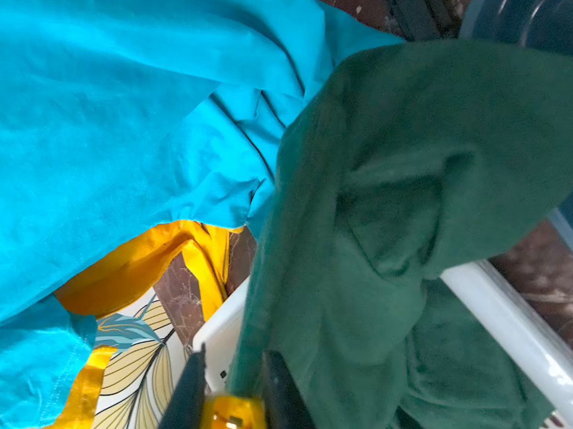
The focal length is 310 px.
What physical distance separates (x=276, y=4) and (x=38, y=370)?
0.364m

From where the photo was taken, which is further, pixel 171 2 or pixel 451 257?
pixel 171 2

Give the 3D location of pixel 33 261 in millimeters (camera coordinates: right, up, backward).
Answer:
(-213, -38, -236)

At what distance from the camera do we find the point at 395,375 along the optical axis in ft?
0.935

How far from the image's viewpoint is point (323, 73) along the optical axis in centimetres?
25.0

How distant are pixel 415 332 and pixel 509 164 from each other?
0.178 meters

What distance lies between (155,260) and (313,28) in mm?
354

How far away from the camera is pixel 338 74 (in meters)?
0.147

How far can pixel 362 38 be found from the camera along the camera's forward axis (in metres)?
0.238

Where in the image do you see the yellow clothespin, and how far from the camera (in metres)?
[232,427], 0.081 metres

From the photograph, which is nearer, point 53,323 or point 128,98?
point 128,98

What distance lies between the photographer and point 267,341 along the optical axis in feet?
0.382

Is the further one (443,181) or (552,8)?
(552,8)

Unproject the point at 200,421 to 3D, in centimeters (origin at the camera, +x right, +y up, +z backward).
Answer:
(-2.2, -4.9, -8.1)

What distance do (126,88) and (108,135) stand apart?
0.036 meters

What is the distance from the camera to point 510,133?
0.150 m

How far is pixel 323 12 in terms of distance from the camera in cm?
22.4

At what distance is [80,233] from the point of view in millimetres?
264
